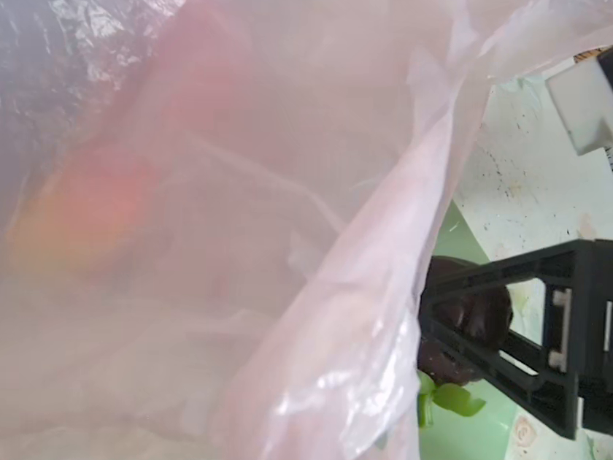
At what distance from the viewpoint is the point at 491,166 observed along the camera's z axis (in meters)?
0.519

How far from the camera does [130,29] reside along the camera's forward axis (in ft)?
0.616

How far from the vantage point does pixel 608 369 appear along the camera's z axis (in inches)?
6.82

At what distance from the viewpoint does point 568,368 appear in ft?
0.589

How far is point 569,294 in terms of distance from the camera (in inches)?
7.26

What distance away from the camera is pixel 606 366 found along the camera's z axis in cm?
17.4

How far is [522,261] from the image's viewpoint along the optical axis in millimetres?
195

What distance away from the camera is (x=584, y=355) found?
0.177 m

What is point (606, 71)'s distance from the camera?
0.185 meters

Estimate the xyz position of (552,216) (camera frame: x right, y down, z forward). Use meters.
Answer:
(0.272, -0.016, 0.566)
